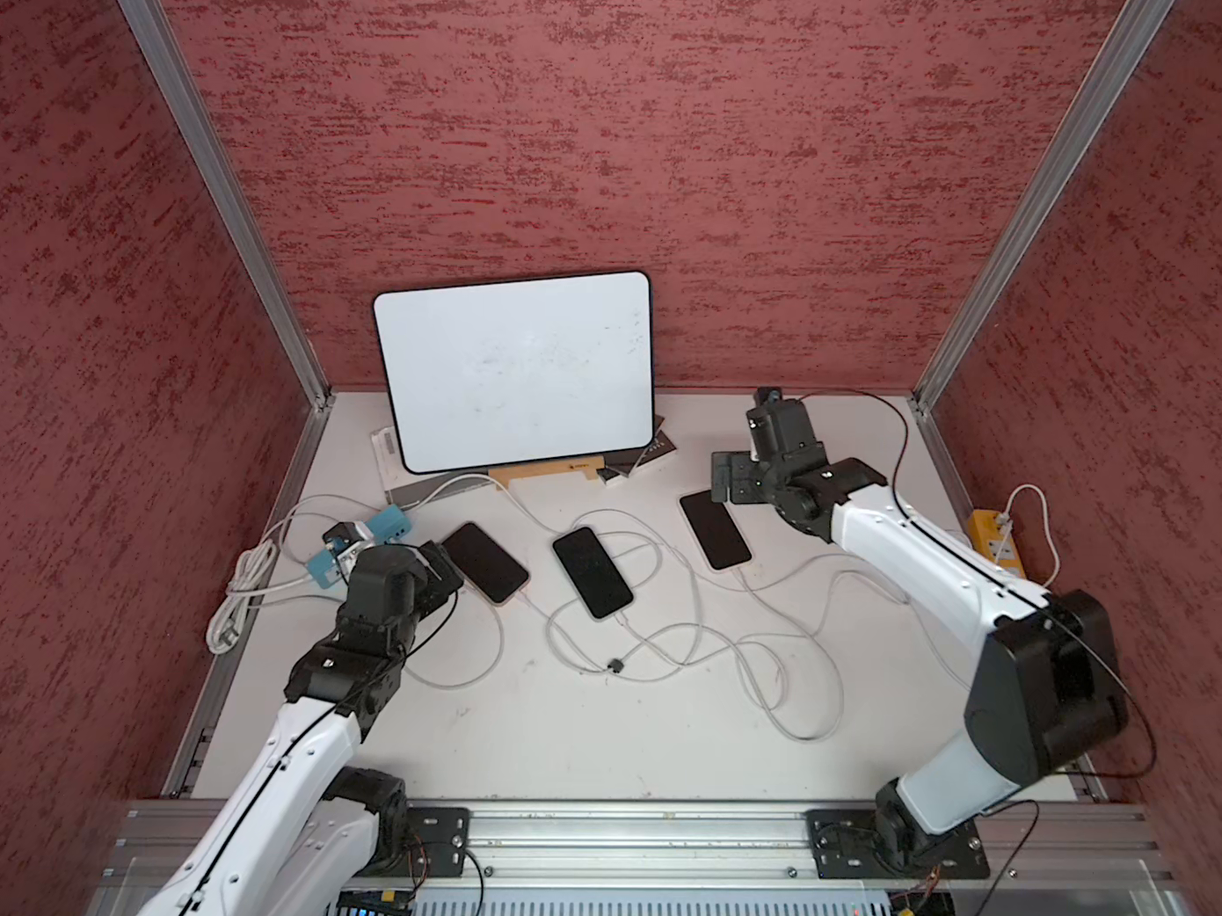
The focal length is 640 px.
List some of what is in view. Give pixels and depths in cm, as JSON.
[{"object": "white usb-c charging cable", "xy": [499, 624], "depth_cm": 93.5}, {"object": "phone in grey case", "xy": [600, 585], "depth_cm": 97.4}, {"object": "aluminium front rail", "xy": [668, 849], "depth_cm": 76.7}, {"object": "white blue-strip power cord", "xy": [258, 558], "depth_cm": 99.7}, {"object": "wooden whiteboard stand", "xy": [556, 467], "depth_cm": 105.4}, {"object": "white whiteboard black frame", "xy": [499, 371], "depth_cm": 99.2}]
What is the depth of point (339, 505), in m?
1.054
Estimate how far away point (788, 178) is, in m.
0.939
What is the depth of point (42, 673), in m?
0.650
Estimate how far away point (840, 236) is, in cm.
101.3
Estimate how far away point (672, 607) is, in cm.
95.4
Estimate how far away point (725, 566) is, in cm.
98.5
